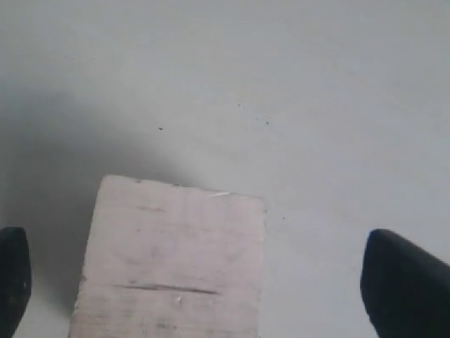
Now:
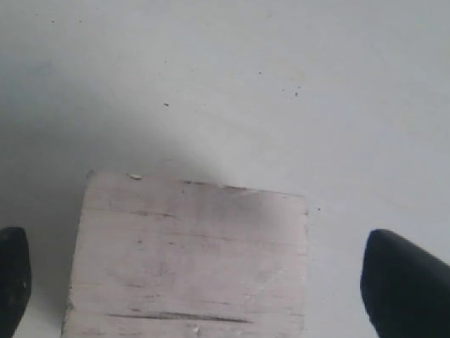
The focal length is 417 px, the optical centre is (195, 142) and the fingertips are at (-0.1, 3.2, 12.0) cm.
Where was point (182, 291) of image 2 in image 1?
[169, 269]
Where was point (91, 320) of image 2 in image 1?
[99, 289]
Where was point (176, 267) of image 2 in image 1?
[165, 250]
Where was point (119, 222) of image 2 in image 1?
[123, 214]
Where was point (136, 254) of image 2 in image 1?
[135, 239]
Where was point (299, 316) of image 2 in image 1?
[257, 290]
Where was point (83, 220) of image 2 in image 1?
[96, 213]
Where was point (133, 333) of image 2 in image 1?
[131, 300]
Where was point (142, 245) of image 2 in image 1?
[140, 232]
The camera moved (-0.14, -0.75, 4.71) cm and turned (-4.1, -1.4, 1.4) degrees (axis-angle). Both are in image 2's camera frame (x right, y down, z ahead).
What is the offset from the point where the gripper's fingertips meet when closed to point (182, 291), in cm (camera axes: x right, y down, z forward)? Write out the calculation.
Same point in image 1: (169, 269)
Lens distortion: small
Without the rotation = (169, 269) rotated by (4.1, 1.4, -1.4) degrees = (182, 237)
Disparity in y = 237 - 291 = -54 px
Pixels from centre = 237 - 142 = 95 px
Depth = (focal length * move down - pixels from centre * move ahead) / disparity = (417 * (-0.75) - 95 * 4.71) / (-54) = (-312.75 - 447.45) / (-54) = -760.2 / (-54) = 14.1 cm
Right of the camera = (x - centre x) * depth / focal length = (182 - 195) * 14.1 / 417 = -0.4 cm
Down from the camera = (y - centre y) * depth / focal length = (291 - 142) * 14.1 / 417 = 5.0 cm
Offset = (right, down, depth) - fingertips = (-0.4, 5.0, 14.1) - (-0.1, 3.2, 12.0) = (-0.3, 1.8, 2.1) cm
If I closed now, would that point be between the fingertips? no
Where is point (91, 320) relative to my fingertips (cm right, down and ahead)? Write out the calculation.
Same point in image 1: (99, 289)
Lens distortion: small
Without the rotation = (99, 289) rotated by (4.1, 1.4, -1.4) degrees = (115, 258)
Disparity in y = 258 - 320 = -62 px
Pixels from centre = 258 - 142 = 116 px
Depth = (focal length * move down - pixels from centre * move ahead) / disparity = (417 * (-0.75) - 116 * 4.71) / (-62) = (-312.75 - 546.36) / (-62) = -859.11 / (-62) = 13.9 cm
Right of the camera = (x - centre x) * depth / focal length = (91 - 195) * 13.9 / 417 = -3.5 cm
Down from the camera = (y - centre y) * depth / focal length = (320 - 142) * 13.9 / 417 = 5.9 cm
Offset = (right, down, depth) - fingertips = (-3.5, 5.9, 13.9) - (-0.1, 3.2, 12.0) = (-3.4, 2.7, 1.9) cm
If I closed now, would that point be between the fingertips? no
